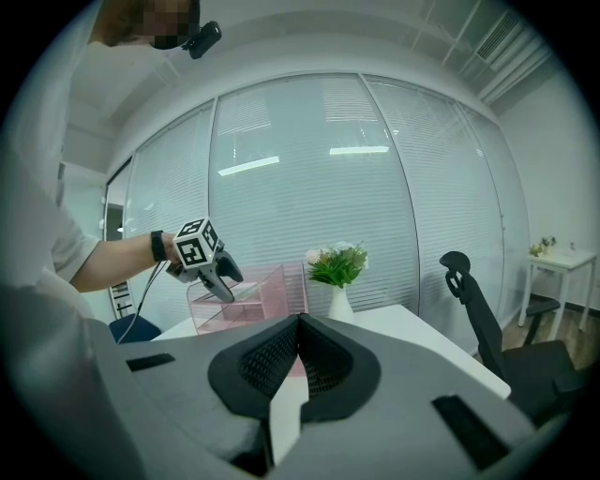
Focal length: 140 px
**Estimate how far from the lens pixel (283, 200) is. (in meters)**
0.671

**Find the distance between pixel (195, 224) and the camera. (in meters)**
0.255

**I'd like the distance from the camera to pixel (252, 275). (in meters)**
0.638

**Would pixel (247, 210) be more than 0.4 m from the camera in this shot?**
Yes.

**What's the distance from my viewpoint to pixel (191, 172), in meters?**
0.726

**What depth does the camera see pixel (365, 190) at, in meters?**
0.645

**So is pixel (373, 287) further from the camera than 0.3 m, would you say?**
Yes.

